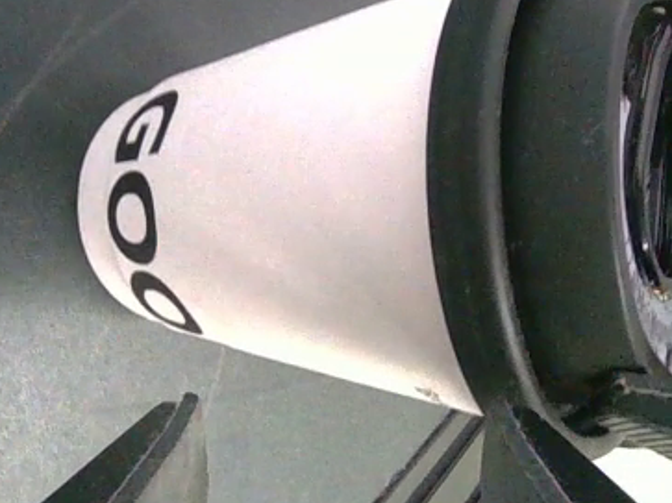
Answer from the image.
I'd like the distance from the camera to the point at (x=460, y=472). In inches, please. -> 12.3 in
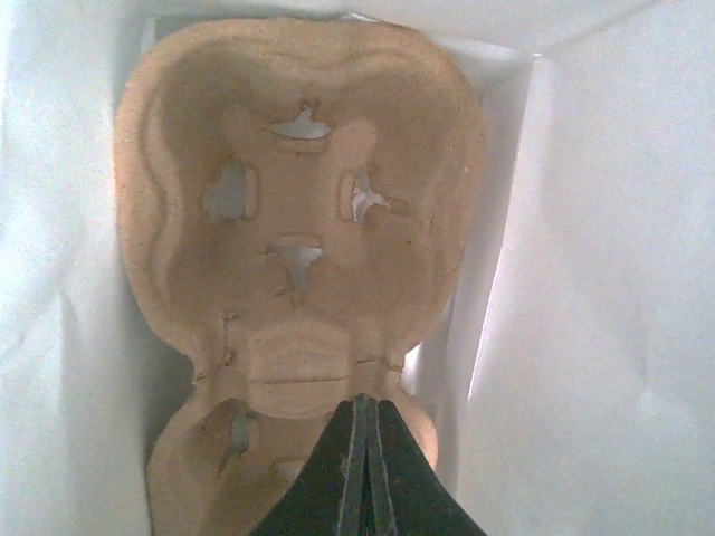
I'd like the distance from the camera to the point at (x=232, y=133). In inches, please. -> 5.0 in
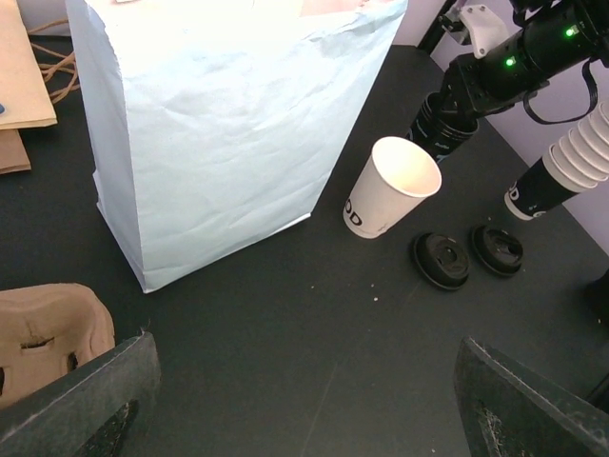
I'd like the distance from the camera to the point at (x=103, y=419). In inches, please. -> 2.8 in
